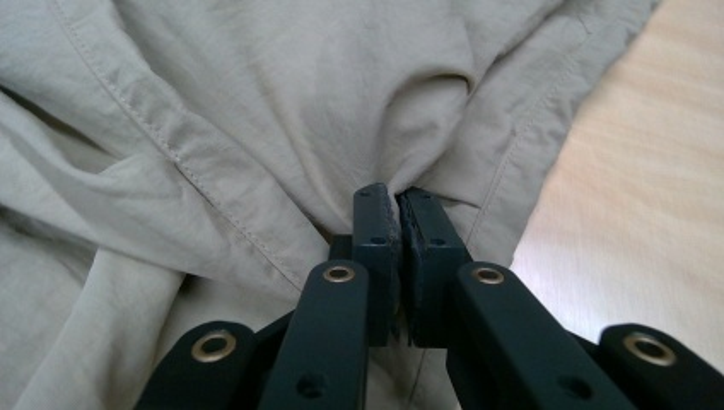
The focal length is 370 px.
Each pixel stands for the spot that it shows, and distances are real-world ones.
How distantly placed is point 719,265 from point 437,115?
0.305 ft

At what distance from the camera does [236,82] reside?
14.9cm

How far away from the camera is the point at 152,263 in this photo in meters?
0.11

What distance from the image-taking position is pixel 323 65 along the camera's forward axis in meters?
0.15

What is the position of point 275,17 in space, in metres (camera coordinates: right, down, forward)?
(-0.037, -0.081, 0.161)

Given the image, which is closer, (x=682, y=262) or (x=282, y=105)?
(x=682, y=262)

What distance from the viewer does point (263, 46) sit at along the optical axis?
0.16m

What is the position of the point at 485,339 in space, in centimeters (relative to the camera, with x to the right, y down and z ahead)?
(2.0, 2.2, 6.0)

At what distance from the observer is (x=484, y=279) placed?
0.07 metres

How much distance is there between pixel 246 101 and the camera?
14.3 cm

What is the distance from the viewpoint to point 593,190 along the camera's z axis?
0.389ft

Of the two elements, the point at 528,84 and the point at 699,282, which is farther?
the point at 528,84

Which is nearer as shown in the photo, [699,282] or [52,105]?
[699,282]

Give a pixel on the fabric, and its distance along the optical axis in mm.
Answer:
[258, 103], 142 mm

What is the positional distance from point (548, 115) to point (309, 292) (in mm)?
100

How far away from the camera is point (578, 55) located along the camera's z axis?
13.7 cm

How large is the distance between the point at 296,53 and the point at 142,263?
0.10 meters

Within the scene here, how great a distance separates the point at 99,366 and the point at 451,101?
12.7cm
